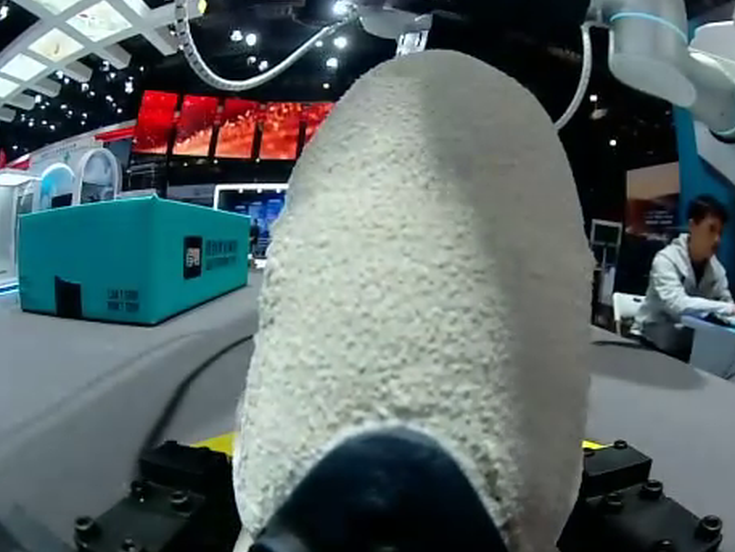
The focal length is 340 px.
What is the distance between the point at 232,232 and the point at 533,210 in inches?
23.05

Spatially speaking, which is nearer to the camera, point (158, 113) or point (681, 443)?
point (681, 443)

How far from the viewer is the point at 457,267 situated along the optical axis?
0.050m

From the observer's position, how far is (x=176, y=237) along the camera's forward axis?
14.59 inches

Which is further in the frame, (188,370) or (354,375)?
(188,370)

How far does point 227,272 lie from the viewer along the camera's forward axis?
0.560 metres

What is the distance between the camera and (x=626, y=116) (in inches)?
127.03

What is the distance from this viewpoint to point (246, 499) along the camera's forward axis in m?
0.047

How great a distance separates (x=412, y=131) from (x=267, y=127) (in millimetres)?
5683

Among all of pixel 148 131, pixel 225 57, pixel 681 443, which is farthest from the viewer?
pixel 148 131

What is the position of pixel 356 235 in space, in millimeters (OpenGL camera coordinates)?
(-2, 6, -53)

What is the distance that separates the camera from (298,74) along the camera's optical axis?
15.431 feet

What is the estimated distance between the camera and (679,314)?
0.903 meters

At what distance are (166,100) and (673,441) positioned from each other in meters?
6.350

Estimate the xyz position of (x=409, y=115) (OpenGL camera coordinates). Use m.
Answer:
(0.007, 0.029, -0.056)

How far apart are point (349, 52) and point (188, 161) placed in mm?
2996

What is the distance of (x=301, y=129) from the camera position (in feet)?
16.652

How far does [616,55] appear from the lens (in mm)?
288

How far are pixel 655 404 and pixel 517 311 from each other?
245mm

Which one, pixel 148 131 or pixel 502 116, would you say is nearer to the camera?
pixel 502 116

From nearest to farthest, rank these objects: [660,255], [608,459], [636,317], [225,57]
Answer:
[608,459] → [660,255] → [636,317] → [225,57]

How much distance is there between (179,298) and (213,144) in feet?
17.799

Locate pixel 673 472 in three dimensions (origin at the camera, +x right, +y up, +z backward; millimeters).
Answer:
(151, -96, -96)
